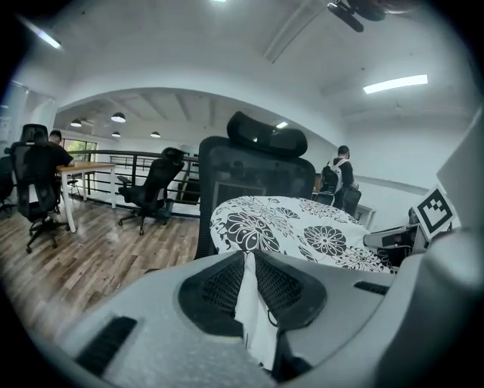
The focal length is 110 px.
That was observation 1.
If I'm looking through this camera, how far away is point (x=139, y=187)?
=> Estimated at 102.6 cm.
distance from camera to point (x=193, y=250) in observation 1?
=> Somewhere near 102.1 cm.
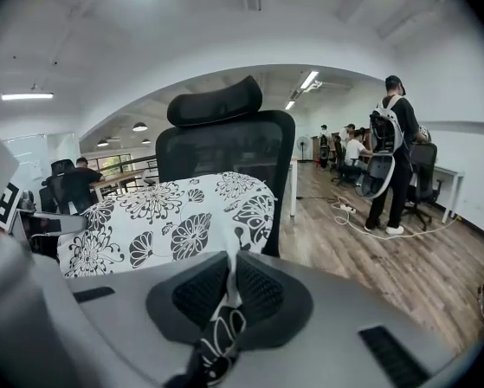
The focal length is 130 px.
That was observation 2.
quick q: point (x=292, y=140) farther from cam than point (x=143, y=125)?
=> no
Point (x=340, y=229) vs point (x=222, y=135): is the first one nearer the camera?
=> no
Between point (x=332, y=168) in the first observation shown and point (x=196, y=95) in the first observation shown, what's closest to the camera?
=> Point (x=332, y=168) in the first observation shown is closer.
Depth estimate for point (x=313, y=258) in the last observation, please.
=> 93.7 cm from the camera.
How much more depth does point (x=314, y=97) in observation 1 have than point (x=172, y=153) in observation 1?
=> Just about 83.9 cm.
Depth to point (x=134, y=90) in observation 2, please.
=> It's roughly 150.8 cm from the lens.
